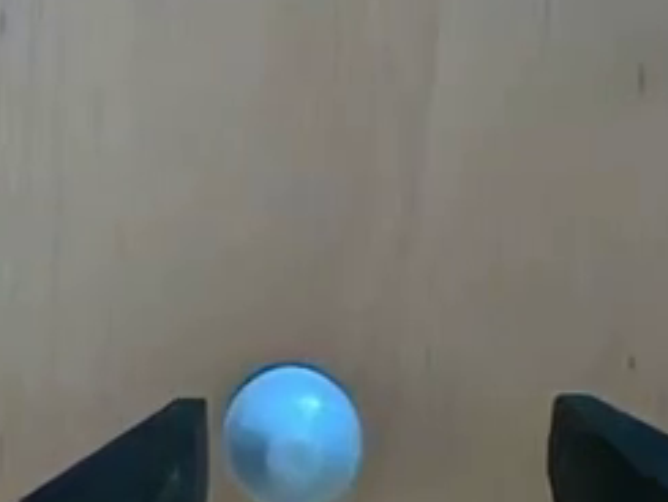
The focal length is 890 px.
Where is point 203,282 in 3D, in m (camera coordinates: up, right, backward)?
(-0.006, -0.023, -0.153)

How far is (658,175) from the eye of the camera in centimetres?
16.4

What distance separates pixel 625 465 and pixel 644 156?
0.091 meters

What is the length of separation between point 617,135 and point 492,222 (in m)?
0.028

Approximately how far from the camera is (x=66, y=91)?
0.155m

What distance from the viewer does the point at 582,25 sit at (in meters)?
0.166

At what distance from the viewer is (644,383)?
6.24 inches

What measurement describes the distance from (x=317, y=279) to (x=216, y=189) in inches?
0.94

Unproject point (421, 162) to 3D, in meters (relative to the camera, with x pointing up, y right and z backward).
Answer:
(0.016, 0.015, -0.160)

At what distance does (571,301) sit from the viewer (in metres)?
0.159

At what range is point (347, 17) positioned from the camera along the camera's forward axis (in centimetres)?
16.2

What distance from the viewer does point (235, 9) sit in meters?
0.160

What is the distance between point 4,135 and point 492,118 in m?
0.087

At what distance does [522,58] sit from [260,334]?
69 mm

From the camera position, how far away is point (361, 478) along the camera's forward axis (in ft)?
0.495

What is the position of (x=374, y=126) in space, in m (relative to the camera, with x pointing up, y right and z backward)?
(0.022, 0.007, -0.160)

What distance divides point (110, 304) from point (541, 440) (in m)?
0.078

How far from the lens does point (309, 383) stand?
5.17 inches
